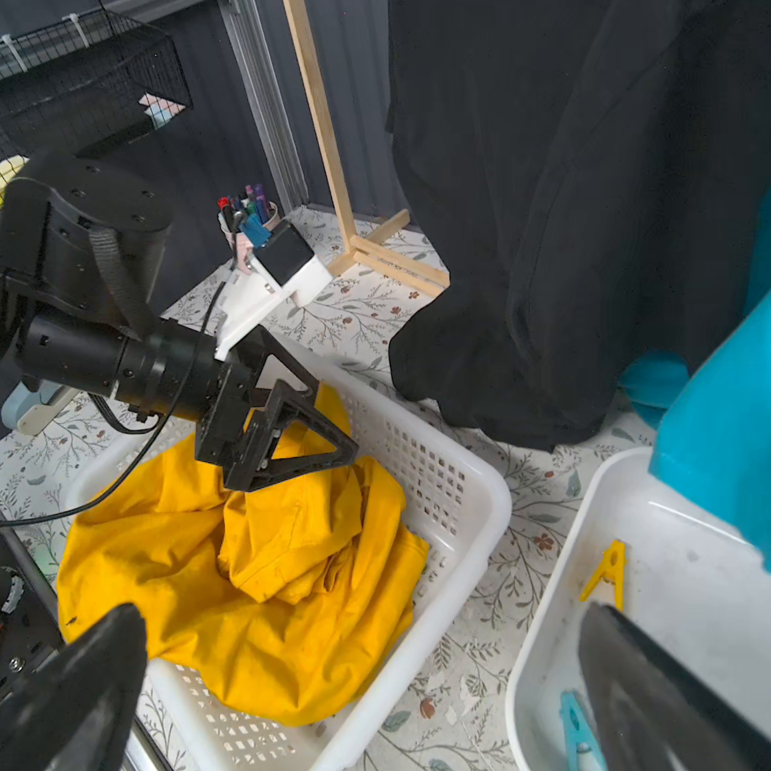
**Please state whether the light blue-teal plastic clothespin seen at column 580, row 737 is down or up from the yellow clothespin seen at column 611, row 568 in the image frame.**
Down

**keeping the gripper still, which horizontal direction in the frame should the white perforated plastic basket seen at column 243, row 748 go to line up with it?**
Right

**Horizontally in the image, is the white perforated plastic basket seen at column 243, row 748 on the left or the right of the yellow clothespin seen at column 611, row 568?**
Left

**Should the gripper go up or down in the frame to retreat from the white perforated plastic basket seen at column 243, row 748?**
Up

**For the light blue-teal plastic clothespin seen at column 580, row 737 to end up at the white perforated plastic basket seen at column 243, row 748, does it shift right or left?**
Left

**Would a 10 cm forward shift leave the gripper's fingertips short of the yellow clothespin seen at column 611, row 568?**
Yep

